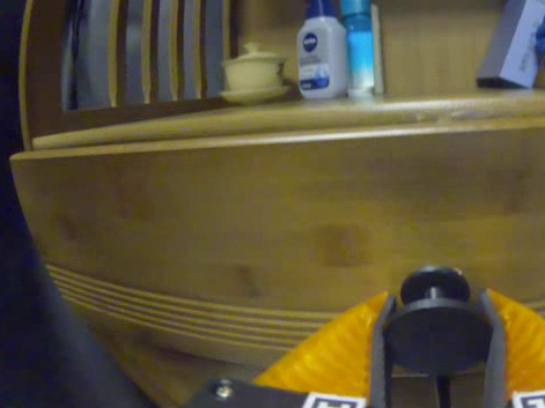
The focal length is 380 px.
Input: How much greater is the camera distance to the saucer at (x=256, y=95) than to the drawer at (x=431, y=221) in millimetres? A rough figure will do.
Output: 291
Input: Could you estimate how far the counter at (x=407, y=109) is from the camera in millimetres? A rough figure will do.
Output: 127
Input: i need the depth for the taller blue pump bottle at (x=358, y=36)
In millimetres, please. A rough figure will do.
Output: 382
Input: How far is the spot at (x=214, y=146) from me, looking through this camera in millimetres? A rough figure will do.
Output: 152
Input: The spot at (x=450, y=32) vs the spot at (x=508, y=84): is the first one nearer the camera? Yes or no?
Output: no
